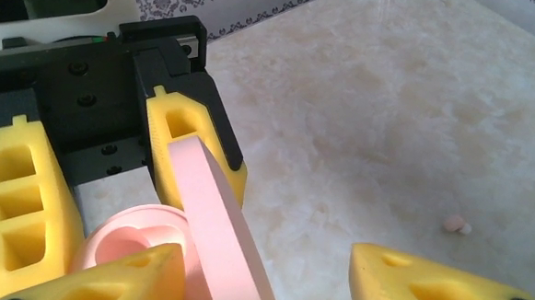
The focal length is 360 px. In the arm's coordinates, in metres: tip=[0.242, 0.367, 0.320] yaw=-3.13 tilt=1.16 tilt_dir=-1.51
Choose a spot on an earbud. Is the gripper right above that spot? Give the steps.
Earbud: pixel (456, 223)
Spot straight below the gripper: below the picture
Gap right in the picture ~ 0.174 m
Gap up in the picture ~ 0.136 m
Picture right, in the arm's axes = (cos(yaw), sin(yaw)) = (cos(-3.13), sin(-3.13)) = (-1.000, -0.012)
Picture up, in the arm's axes = (-sin(yaw), cos(yaw)) = (0.012, -1.000)
Move = gap right * picture right + gap up * picture up = 0.174 * (-1.000, -0.012) + 0.136 * (0.012, -1.000) = (-0.172, -0.138) m
Goal = tip + move = (0.242, 0.367) + (-0.172, -0.138) = (0.070, 0.229) m
Distance to move = sqrt((-0.172)**2 + (-0.138)**2) = 0.221 m
Lined up (within 0.02 m)? 0.221 >= 0.02, so no
